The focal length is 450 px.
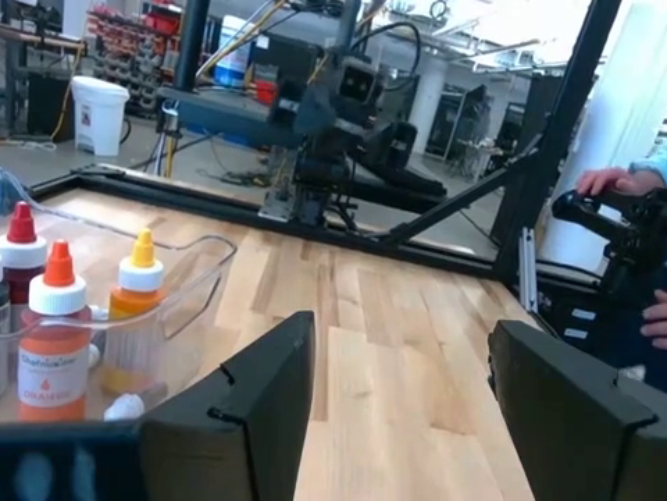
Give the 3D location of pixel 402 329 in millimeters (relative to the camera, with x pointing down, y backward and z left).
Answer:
(77, -435, -68)

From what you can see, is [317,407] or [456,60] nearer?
[317,407]

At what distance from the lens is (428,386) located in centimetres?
36.3

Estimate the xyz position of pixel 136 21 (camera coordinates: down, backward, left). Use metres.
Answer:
(-1.696, -3.442, 1.450)

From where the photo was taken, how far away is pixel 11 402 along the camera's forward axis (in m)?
0.27

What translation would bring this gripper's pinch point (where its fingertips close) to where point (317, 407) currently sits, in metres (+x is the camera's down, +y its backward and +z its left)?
(0.090, -0.210, 0.029)

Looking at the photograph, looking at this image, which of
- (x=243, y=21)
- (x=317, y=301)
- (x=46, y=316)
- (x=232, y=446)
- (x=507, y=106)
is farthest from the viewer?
(x=507, y=106)

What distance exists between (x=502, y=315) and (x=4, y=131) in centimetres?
339.3

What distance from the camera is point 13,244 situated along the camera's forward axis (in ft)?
0.94

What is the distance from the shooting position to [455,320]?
0.47 metres

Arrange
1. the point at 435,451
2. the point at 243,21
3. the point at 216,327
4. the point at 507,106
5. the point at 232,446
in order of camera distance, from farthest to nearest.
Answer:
the point at 507,106 > the point at 243,21 > the point at 216,327 > the point at 435,451 > the point at 232,446

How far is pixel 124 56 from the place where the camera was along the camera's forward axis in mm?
3460

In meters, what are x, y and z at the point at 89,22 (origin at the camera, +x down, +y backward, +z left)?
(-1.630, -3.351, 1.741)

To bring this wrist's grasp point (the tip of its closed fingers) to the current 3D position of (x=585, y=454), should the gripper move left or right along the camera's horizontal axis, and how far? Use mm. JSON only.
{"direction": "right", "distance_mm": 21}

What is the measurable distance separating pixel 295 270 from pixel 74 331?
25.3cm

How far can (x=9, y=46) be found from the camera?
291.2cm

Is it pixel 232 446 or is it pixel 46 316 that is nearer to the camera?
pixel 232 446

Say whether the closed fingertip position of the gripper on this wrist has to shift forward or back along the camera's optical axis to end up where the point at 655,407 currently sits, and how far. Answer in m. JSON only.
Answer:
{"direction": "back", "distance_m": 0.048}

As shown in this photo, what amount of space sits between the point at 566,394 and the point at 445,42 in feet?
12.36

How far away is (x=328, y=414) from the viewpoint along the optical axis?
0.31 meters

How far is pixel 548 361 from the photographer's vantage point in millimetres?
78

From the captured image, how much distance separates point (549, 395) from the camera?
0.252ft

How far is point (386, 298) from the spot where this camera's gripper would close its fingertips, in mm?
381

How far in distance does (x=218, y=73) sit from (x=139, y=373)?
0.97 m

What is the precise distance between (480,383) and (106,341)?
11.36 inches

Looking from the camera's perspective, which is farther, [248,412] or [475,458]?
[475,458]

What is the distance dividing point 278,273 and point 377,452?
0.24 m
